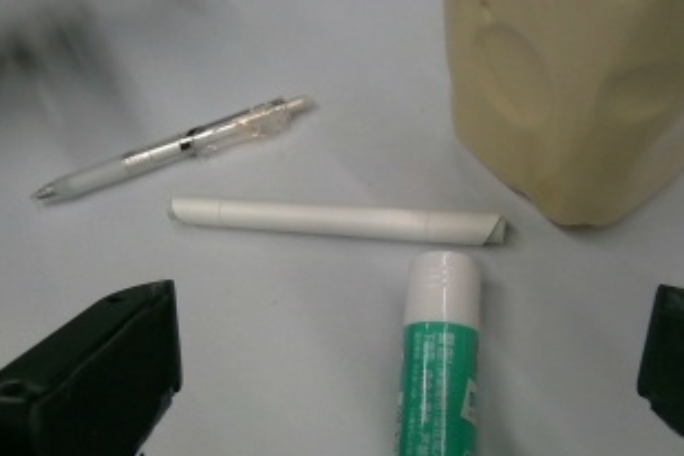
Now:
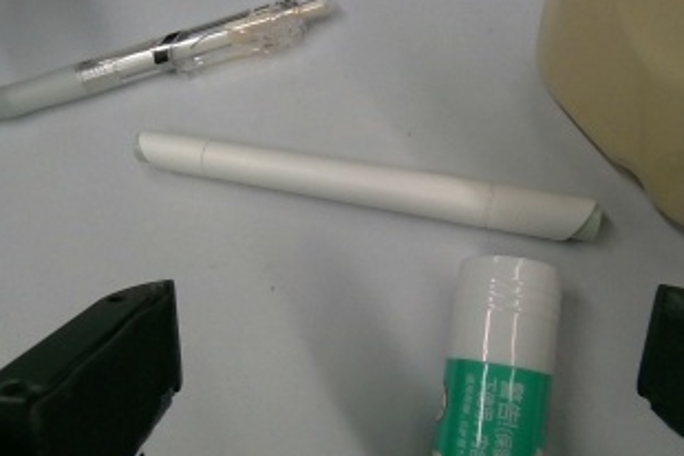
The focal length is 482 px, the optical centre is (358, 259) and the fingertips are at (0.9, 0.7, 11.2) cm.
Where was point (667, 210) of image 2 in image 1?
[551, 217]
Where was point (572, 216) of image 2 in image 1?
[485, 225]
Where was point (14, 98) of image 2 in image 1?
[74, 182]
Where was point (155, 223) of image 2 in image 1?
[183, 264]
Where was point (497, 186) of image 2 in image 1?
[432, 211]
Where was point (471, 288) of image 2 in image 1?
[414, 275]
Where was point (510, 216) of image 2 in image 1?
[443, 230]
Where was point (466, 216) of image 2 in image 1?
[412, 235]
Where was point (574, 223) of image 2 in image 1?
[487, 230]
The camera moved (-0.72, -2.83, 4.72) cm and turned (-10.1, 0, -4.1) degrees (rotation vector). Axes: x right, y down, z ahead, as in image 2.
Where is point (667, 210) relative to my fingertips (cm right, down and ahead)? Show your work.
Same point in image 1: (551, 217)
Lens distortion: small
Corrected for the turn = (551, 217) rotated by (10.1, 0, 4.1) degrees = (562, 144)
Parallax in x = 562 - 667 = -105 px
Pixels from centre = 562 - 358 = 204 px
Depth = (focal length × move right - pixels from centre × move ahead) / parallax = (482 × (-0.72) - 204 × 4.72) / (-105) = (-347.04 - 962.88) / (-105) = -1309.92 / (-105) = 12.5 cm
Right of the camera = (x - centre x) × depth / focal length = (667 - 358) × 12.5 / 482 = 8.0 cm
Down from the camera = (y - centre y) × depth / focal length = (210 - 259) × 12.5 / 482 = -1.3 cm
Offset = (right, down, depth) - fingertips = (8.0, -1.3, 12.5) - (0.9, 0.7, 11.2) = (7.1, -2.0, 1.3) cm
Between the fingers? no
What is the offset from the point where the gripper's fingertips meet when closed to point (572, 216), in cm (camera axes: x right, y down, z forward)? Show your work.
Same point in image 1: (485, 225)
Lens distortion: small
Corrected for the turn = (485, 225) rotated by (10.1, 0, 4.1) degrees = (494, 147)
Parallax in x = 494 - 572 = -78 px
Pixels from centre = 494 - 358 = 136 px
Depth = (focal length × move right - pixels from centre × move ahead) / parallax = (482 × (-0.72) - 136 × 4.72) / (-78) = (-347.04 - 641.92) / (-78) = -988.96 / (-78) = 12.7 cm
Right of the camera = (x - centre x) × depth / focal length = (572 - 358) × 12.7 / 482 = 5.6 cm
Down from the camera = (y - centre y) × depth / focal length = (216 - 259) × 12.7 / 482 = -1.1 cm
Offset = (right, down, depth) - fingertips = (5.6, -1.1, 12.7) - (0.9, 0.7, 11.2) = (4.7, -1.8, 1.5) cm
Between the fingers? no
